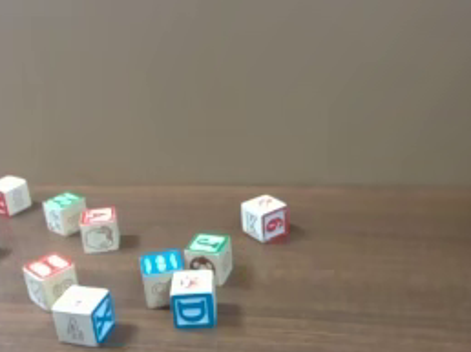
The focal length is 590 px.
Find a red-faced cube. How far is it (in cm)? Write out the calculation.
Position in the image: (265, 210)
Edges: (264, 196), (264, 241)
Size in pixels = 241 − 196 = 45 px
True size ≈ 4.0 cm
Depth = focal length × true size / size in pixels = 590 × 4.0 / 45 = 52.4 cm
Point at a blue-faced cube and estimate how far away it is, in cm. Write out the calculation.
Position in the image: (192, 287)
Edges: (193, 270), (193, 327)
Size in pixels = 327 − 270 = 57 px
True size ≈ 3.9 cm
Depth = focal length × true size / size in pixels = 590 × 3.9 / 57 = 40.4 cm
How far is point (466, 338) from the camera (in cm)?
38.8
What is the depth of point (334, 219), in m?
0.55
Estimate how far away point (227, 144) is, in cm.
63.3
